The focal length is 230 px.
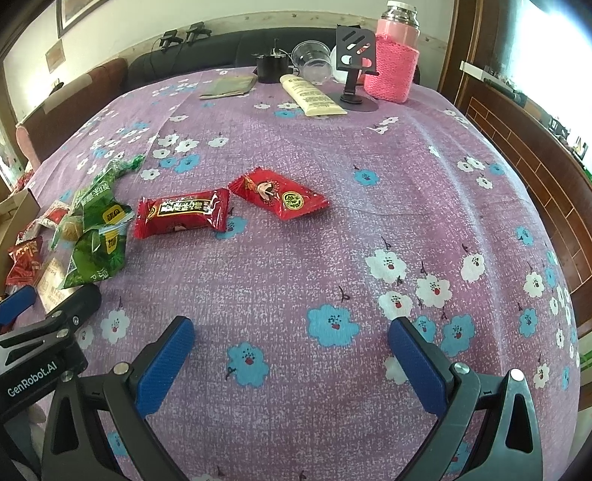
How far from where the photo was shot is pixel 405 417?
7.8 centimetres

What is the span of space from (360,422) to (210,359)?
0.079 m

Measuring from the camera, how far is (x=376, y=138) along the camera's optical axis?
0.210 metres

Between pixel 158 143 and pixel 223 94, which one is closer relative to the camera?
pixel 158 143

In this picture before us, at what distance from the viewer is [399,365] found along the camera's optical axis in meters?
0.096

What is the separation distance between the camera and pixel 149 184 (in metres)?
0.174

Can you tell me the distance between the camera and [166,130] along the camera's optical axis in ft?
0.756

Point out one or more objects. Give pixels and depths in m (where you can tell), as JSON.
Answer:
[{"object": "pink-sleeved flask", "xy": [394, 61]}, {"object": "black pot", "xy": [272, 69], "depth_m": 0.323}, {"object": "black phone stand", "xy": [356, 69], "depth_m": 0.244}, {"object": "clear cup", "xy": [313, 61]}, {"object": "cream tube", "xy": [311, 95], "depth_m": 0.253}]

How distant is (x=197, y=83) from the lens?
37.2 centimetres

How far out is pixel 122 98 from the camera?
1.303ft

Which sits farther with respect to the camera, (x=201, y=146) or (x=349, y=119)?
(x=349, y=119)

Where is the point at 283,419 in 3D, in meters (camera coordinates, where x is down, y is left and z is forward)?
(0.081, 0.005, 0.082)

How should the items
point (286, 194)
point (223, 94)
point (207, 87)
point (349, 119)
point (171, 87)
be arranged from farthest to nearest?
1. point (171, 87)
2. point (207, 87)
3. point (223, 94)
4. point (349, 119)
5. point (286, 194)

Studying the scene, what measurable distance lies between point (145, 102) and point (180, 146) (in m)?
0.308

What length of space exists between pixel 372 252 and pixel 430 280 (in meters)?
0.042

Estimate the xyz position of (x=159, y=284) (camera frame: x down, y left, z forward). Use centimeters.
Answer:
(2.6, 8.2, 12.0)

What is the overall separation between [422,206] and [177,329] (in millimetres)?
181

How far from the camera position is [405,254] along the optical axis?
0.134 meters
